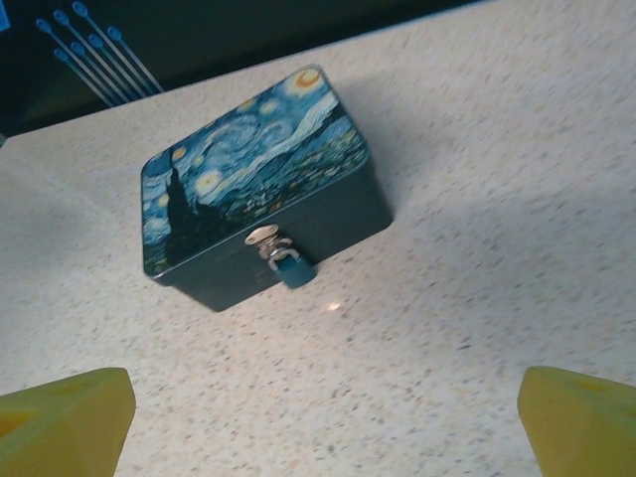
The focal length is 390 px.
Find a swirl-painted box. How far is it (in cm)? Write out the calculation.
Pixel: (283, 161)
Edges: (143, 256), (362, 138)
Apparent span = √((362 - 143)² + (256 - 138)²) = 249 px
Real span ≈ 17.1 cm
Depth = focal length · real span / apparent span = 390 · 17.1 / 249 = 26.8 cm
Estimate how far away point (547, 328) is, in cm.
22.1
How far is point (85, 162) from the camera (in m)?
0.55
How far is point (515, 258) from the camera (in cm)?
24.8
